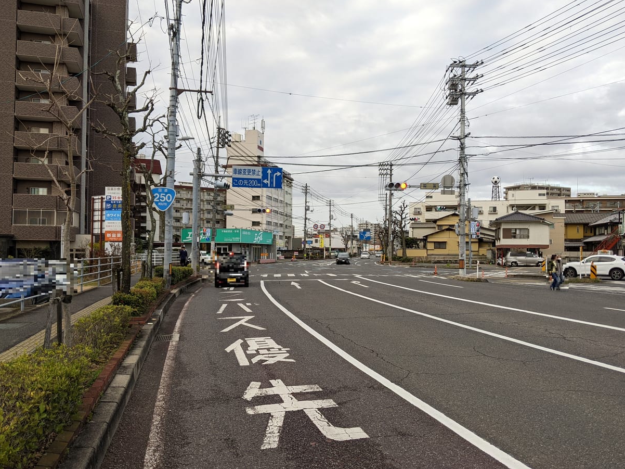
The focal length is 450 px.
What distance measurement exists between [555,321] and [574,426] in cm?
701

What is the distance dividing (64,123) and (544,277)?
100ft

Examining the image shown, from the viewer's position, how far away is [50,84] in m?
7.35

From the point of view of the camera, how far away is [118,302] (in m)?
9.79

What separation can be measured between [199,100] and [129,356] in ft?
44.6

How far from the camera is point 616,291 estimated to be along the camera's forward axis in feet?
64.9

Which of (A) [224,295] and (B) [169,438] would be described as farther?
(A) [224,295]

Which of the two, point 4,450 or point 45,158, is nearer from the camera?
point 4,450

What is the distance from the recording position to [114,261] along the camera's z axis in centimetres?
2342

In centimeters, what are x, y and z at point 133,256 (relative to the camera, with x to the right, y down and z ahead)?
(-1184, 149, 3005)

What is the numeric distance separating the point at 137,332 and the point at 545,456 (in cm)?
681

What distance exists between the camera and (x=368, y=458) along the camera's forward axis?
3.62m

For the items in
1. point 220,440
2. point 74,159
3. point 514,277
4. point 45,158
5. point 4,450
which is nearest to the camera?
point 4,450

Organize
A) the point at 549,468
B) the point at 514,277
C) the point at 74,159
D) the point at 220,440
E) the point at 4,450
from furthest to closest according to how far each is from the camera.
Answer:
the point at 74,159 > the point at 514,277 > the point at 220,440 > the point at 549,468 > the point at 4,450

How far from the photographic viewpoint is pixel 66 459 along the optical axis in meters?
3.35

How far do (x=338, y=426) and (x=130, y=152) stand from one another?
910cm

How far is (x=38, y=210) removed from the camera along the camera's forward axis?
3374 cm

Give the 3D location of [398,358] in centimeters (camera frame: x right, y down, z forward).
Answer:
(133, 193, 699)

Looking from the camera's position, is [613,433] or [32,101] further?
[32,101]

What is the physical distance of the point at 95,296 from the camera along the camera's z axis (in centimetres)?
1422

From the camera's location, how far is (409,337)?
8.69 m

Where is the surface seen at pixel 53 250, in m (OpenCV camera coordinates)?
(-19.68, 1.19, 34.52)

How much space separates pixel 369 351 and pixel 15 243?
3523 centimetres
